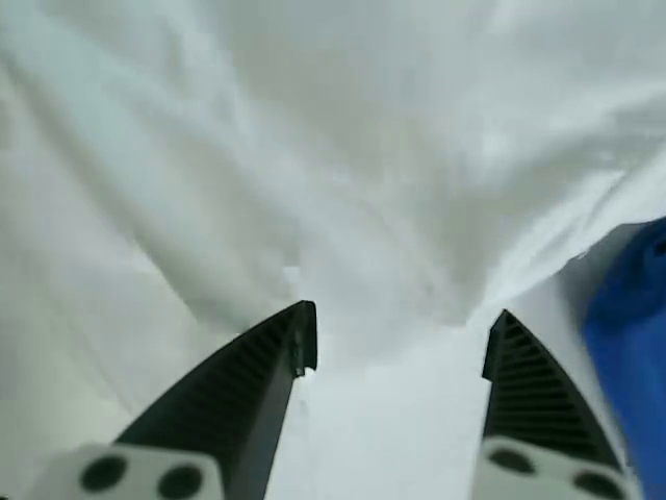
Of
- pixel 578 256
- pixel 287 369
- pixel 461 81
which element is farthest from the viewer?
pixel 578 256

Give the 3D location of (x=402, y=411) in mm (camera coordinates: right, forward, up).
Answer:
(21, 168, -58)

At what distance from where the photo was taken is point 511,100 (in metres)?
0.138

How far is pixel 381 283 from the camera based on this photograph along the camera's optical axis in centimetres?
15.1

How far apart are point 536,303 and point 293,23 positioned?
0.117 metres

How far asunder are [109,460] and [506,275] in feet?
0.409

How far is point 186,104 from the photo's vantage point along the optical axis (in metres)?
0.128

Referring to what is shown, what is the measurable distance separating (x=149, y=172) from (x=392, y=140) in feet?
0.229

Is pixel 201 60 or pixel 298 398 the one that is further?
pixel 298 398

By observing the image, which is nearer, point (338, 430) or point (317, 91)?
point (317, 91)

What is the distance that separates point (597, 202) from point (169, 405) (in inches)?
5.33

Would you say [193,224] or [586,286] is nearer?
[193,224]

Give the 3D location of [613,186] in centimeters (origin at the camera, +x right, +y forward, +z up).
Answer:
(8.5, 14.9, 2.0)

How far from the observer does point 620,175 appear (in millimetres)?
148

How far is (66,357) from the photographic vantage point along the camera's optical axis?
14.6 centimetres

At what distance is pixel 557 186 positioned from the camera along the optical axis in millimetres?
147

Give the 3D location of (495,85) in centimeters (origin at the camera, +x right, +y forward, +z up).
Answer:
(4.4, 13.6, 4.7)

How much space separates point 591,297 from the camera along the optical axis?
0.162 metres

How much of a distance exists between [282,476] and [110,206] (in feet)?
0.360

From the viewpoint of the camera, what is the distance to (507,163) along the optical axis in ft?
0.471

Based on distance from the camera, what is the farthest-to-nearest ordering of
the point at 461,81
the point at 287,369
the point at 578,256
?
the point at 578,256, the point at 461,81, the point at 287,369

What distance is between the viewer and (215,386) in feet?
0.316

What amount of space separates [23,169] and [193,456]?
0.100 metres
